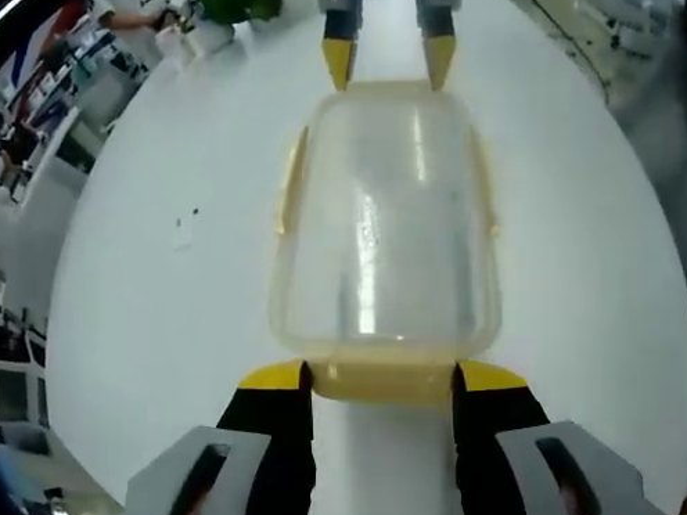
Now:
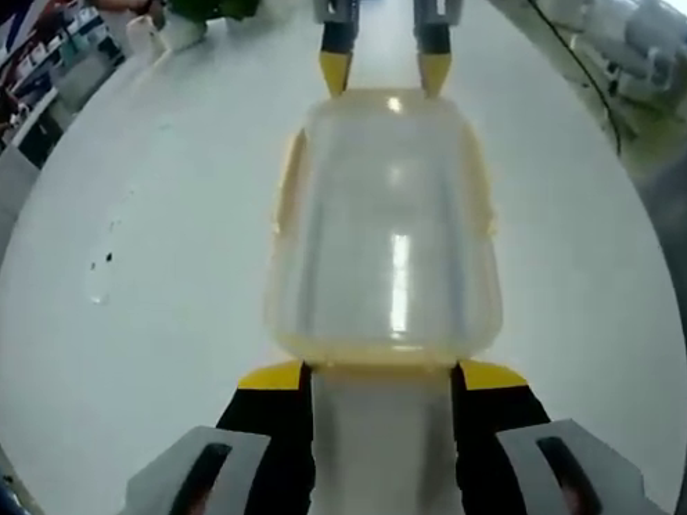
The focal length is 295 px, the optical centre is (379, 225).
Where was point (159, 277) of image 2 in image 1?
[247, 212]
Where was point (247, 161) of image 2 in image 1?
[307, 123]
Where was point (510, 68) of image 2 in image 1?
[499, 35]
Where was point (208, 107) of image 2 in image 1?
[260, 91]
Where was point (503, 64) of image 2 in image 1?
[494, 32]
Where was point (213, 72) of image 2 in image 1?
[255, 65]
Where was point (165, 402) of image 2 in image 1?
[258, 301]
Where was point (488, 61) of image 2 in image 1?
[481, 31]
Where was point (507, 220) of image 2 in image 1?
[502, 140]
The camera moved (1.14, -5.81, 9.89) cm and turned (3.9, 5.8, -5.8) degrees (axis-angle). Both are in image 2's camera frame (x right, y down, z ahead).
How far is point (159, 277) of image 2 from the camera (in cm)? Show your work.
Match in image 1: (247, 212)
Lens distortion: too large to triangulate
Estimated depth ~ 20.7 cm
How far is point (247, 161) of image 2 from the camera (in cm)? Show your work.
Match in image 1: (307, 123)
Lens distortion: too large to triangulate
Estimated depth ~ 27.0 cm
